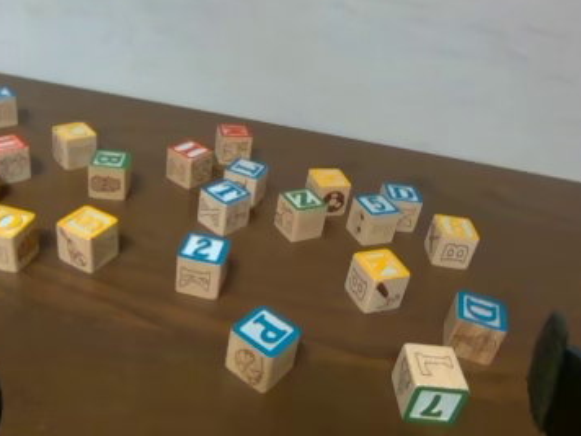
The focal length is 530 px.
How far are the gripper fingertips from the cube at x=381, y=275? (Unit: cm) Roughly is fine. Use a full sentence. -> The distance from the fingertips to the cube at x=381, y=275 is 28cm.
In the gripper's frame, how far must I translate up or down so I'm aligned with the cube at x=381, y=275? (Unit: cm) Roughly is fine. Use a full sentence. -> The up/down offset of the cube at x=381, y=275 from the tool axis, in the tool frame, is 12cm down.
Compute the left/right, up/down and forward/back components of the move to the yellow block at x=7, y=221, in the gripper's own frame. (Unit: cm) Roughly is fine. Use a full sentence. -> In the end effector's own frame, reaching the yellow block at x=7, y=221 takes a move of 17cm to the left, 8cm down and 24cm forward.
